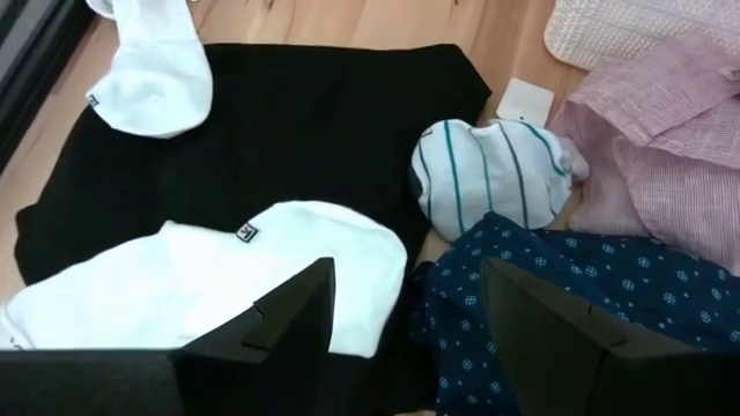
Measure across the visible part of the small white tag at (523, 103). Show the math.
Physical size ≈ 3.5 cm
Edge pixels: (503, 96), (548, 112)
Size in the image = √((548 − 503)² + (112 − 96)²) = 48 px
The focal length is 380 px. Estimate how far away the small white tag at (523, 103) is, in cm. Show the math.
Distance = focal length × physical size / size in the image = 380 × 3.5 / 48 = 27.7 cm
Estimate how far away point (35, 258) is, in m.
0.24
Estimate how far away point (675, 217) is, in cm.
19.6
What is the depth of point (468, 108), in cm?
27.4
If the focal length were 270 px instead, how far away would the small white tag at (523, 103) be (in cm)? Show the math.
Distance = focal length × physical size / size in the image = 270 × 3.5 / 48 = 19.7 cm
